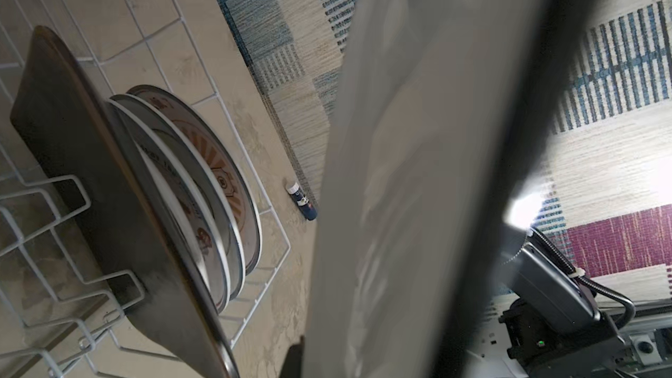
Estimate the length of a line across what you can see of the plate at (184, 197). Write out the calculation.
True size: about 13.1 cm
Edges: (141, 119), (229, 291)
Size in pixels = sqrt((229 - 141)^2 + (291 - 119)^2) = 193 px
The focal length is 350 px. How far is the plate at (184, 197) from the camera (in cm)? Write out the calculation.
Depth = focal length * true size / size in pixels = 350 * 13.1 / 193 = 23.8 cm
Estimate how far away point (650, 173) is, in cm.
68.3
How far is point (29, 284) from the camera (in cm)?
29.2
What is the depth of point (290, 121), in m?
0.82
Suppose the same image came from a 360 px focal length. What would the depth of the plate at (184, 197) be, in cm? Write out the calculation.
Depth = focal length * true size / size in pixels = 360 * 13.1 / 193 = 24.4 cm
